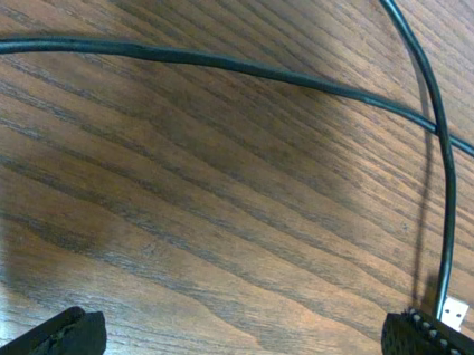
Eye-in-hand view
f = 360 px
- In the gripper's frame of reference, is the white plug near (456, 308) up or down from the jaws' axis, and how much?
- down 0.071 m
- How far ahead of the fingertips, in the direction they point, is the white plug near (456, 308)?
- 0.084 m
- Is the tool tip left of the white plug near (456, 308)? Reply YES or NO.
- YES
